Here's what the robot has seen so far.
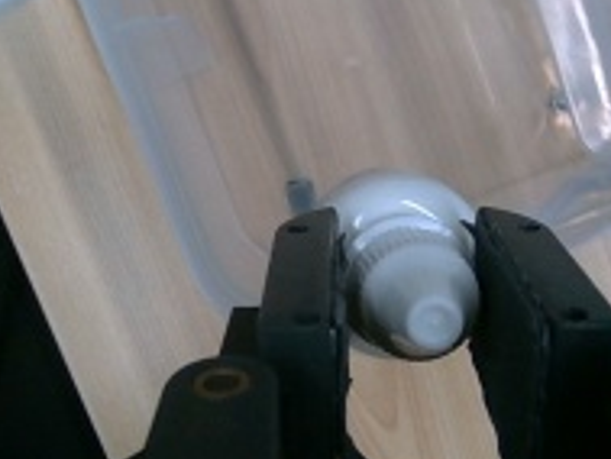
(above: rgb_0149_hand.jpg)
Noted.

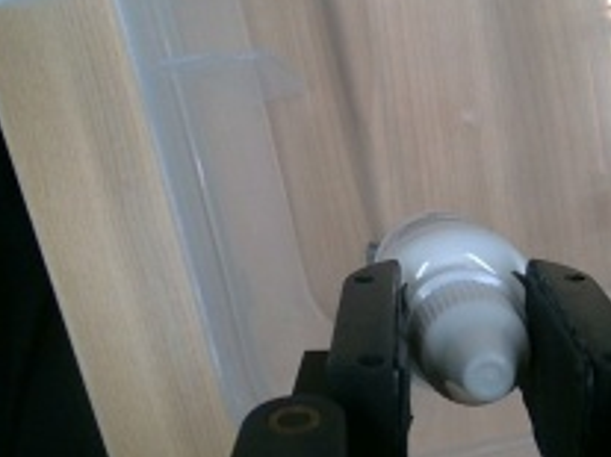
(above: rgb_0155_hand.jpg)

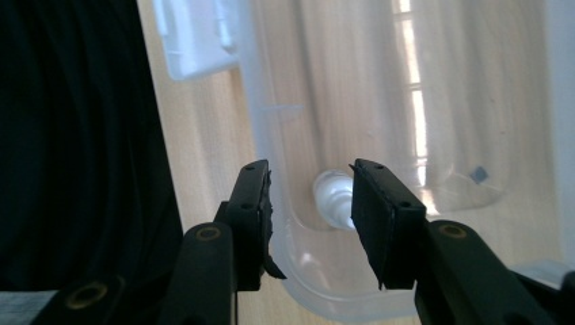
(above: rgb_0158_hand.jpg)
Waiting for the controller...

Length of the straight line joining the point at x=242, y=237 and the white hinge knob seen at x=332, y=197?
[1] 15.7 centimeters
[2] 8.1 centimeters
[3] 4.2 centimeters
1
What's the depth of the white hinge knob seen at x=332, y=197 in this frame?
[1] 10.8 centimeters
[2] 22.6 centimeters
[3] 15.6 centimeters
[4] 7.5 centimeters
2
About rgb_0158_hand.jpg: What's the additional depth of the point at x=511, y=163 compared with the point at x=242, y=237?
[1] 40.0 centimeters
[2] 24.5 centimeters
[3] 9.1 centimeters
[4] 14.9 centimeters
4
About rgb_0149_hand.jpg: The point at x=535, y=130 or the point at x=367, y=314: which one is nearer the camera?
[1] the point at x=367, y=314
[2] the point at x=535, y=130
1
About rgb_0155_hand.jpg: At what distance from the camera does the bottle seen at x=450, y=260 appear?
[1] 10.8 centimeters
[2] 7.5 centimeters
1
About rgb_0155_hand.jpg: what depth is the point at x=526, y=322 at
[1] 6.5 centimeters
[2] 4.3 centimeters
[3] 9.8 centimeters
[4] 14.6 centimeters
3
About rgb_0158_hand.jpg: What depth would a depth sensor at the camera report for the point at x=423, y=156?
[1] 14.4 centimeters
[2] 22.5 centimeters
2
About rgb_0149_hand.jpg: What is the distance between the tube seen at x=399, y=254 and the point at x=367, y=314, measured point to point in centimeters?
0.9 centimeters.
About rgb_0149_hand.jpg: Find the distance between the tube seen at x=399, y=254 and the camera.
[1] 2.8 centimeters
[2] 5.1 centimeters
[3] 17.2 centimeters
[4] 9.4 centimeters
4
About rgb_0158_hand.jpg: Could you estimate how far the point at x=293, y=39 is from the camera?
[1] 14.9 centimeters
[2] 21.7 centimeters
2
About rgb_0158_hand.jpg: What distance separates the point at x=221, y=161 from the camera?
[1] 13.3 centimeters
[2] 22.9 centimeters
2
